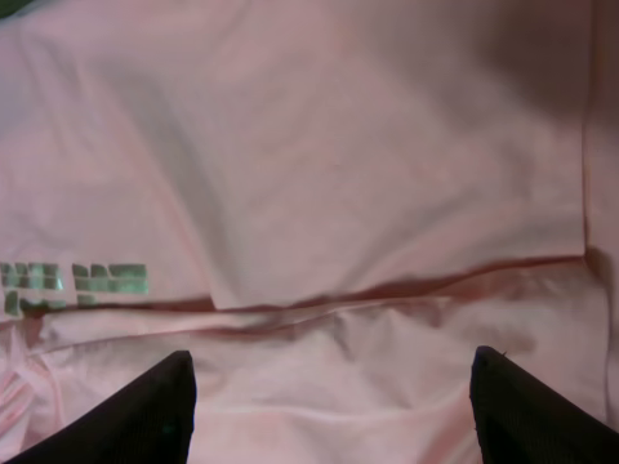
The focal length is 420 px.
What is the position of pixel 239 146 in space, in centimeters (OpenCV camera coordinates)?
(-3.8, -4.7, 23.3)

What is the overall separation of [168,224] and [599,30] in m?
0.239

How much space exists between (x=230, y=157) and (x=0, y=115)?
0.185 metres

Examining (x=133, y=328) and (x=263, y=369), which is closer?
(x=263, y=369)

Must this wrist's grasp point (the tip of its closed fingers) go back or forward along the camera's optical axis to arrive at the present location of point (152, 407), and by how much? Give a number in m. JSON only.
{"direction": "back", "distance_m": 0.020}

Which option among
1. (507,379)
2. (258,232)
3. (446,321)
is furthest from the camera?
(258,232)

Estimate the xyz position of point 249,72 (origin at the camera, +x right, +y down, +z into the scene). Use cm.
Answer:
(-3.2, -8.5, 22.4)

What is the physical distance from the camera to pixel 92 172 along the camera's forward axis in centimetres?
27.5

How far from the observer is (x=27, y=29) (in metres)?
0.277

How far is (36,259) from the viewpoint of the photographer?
30.8 cm

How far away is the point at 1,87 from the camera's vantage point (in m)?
0.294

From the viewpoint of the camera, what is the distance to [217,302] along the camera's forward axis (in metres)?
0.256

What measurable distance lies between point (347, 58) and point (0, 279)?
305 mm

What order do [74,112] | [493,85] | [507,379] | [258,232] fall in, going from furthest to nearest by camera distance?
[74,112]
[258,232]
[493,85]
[507,379]

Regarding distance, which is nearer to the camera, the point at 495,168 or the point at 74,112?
the point at 495,168

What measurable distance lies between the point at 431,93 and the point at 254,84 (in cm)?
9.3

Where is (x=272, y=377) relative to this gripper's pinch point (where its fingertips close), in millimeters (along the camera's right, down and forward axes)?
(-26, 51, 154)

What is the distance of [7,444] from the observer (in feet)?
1.167

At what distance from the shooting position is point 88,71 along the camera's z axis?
26.4 centimetres

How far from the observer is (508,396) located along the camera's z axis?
7.4 cm

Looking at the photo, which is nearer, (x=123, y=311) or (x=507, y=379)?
(x=507, y=379)

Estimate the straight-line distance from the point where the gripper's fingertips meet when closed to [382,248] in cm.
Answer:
12.5

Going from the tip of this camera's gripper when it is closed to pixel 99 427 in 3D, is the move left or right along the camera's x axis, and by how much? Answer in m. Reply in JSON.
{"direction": "left", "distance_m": 0.036}

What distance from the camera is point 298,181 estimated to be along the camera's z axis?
22.3 centimetres

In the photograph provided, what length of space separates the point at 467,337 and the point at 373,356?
0.166 feet

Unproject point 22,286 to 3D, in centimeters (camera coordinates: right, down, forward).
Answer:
(-21.2, 4.1, 31.8)

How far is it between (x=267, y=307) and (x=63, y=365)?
18.1 cm
